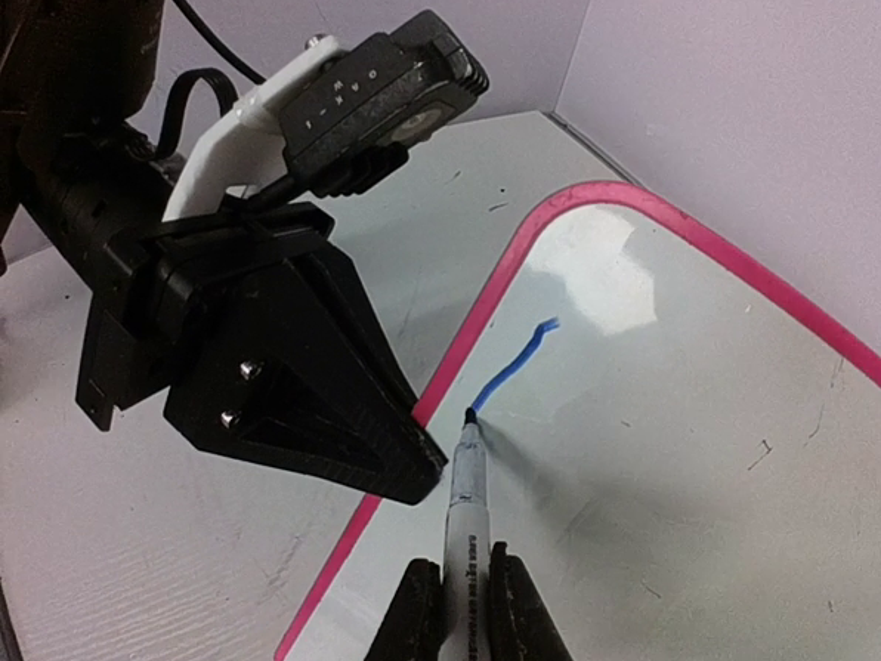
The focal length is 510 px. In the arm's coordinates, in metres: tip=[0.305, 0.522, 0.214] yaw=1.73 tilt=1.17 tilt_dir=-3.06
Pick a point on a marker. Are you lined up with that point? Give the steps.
Marker: pixel (464, 654)
Going straight down, the gripper lands at: (473, 577)
Error right in the picture: about -0.005 m
Error up in the picture: about -0.017 m
Picture right, in the arm's axes = (cos(yaw), sin(yaw)) = (cos(1.73), sin(1.73)) = (-0.159, 0.987)
Picture up, in the arm's axes = (-sin(yaw), cos(yaw)) = (-0.987, -0.159)
Move = error right * picture right + error up * picture up = -0.005 * (-0.159, 0.987) + (-0.017) * (-0.987, -0.159) = (0.018, -0.002) m
New position = tip + move = (0.305, 0.522) + (0.018, -0.002) = (0.323, 0.520) m
Length of the move = sqrt(0.018^2 + (-0.002)^2) = 0.018 m
Lined up (within 0.02 m)? 0.018 < 0.02, so yes
